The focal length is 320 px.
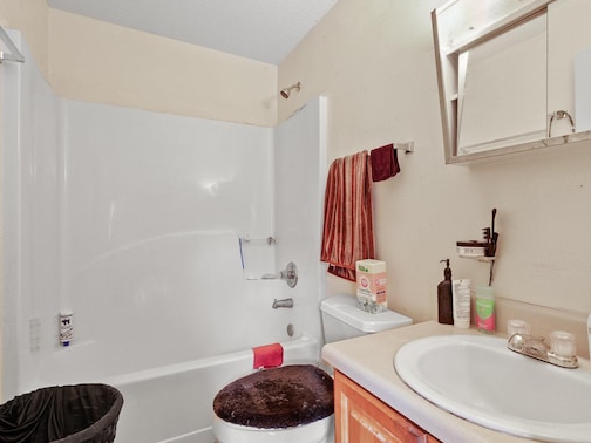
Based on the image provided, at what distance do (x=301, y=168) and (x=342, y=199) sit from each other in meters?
0.55

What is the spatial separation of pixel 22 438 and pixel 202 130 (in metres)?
1.80

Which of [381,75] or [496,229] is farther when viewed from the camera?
[381,75]

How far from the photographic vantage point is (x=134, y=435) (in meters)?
1.49

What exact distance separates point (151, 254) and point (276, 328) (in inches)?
38.1

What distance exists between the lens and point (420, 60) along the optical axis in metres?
1.23

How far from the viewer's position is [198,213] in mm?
2271

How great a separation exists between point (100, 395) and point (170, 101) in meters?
1.81

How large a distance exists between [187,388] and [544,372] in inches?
56.3

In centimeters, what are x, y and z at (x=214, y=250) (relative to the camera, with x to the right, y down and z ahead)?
(-57, 20, 230)

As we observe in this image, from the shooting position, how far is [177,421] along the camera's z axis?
5.15 ft

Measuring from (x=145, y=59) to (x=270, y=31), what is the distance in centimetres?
85

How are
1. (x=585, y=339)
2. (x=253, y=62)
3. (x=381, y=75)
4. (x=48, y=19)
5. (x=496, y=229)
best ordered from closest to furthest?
(x=585, y=339)
(x=496, y=229)
(x=381, y=75)
(x=48, y=19)
(x=253, y=62)

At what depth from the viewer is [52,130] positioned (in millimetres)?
1802

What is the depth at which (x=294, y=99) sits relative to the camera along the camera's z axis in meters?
2.26

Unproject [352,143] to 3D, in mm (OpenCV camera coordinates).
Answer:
(293, -400, 1634)

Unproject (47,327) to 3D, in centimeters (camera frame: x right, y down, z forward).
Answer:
(-126, 54, 170)

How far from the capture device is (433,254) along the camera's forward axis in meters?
1.19

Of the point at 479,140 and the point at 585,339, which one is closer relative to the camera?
the point at 585,339

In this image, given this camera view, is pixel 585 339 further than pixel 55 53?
No

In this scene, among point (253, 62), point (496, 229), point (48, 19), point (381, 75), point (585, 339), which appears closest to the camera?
point (585, 339)

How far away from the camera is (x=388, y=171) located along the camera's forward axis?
1302mm

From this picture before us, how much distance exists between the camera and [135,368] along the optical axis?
203 centimetres
